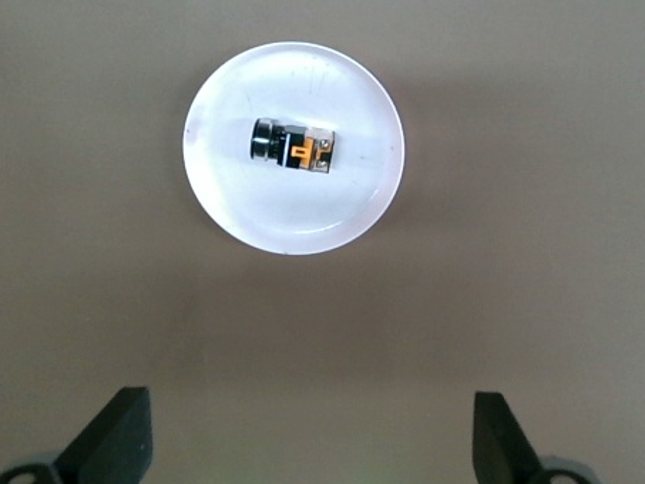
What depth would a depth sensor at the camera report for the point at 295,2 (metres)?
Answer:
0.430m
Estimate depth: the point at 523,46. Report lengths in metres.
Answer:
0.441m
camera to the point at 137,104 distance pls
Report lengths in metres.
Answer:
0.467m
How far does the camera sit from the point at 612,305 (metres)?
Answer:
0.544m
